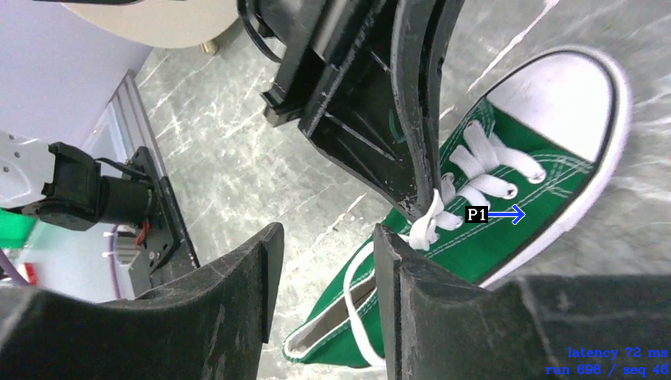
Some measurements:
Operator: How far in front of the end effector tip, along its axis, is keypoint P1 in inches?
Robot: Approx. 1.4 inches.
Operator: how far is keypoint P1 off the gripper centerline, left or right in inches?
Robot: That's 4.3 inches right.
